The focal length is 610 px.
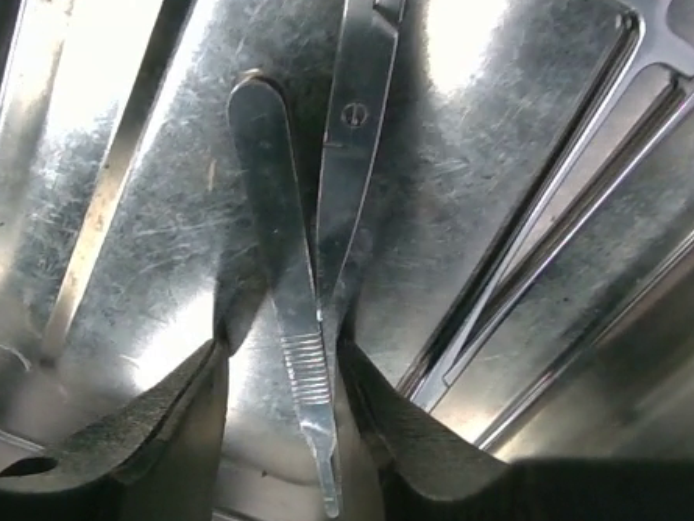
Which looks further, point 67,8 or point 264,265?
point 264,265

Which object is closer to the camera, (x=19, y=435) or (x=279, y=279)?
(x=279, y=279)

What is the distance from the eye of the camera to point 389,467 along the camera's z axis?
2.88 inches

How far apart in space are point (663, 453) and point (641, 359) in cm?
3.6

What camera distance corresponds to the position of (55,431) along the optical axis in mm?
167

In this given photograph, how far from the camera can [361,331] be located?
0.148 m

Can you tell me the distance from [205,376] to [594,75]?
0.304 feet

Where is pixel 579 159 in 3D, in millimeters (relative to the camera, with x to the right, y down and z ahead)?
(46, -20, 125)

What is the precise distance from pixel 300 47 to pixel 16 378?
0.116m

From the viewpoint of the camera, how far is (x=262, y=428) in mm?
166

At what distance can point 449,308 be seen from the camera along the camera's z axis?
144 millimetres

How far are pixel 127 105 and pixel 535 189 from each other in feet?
0.277

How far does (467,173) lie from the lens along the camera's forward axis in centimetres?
12.6

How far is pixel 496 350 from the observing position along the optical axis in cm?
15.0

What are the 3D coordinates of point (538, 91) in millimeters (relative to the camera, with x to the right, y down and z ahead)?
(36, -32, 117)

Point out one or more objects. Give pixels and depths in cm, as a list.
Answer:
- flat scalpel handle (279, 220): 13.1 cm

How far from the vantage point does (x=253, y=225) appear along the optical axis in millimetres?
132

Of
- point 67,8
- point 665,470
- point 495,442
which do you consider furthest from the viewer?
point 495,442
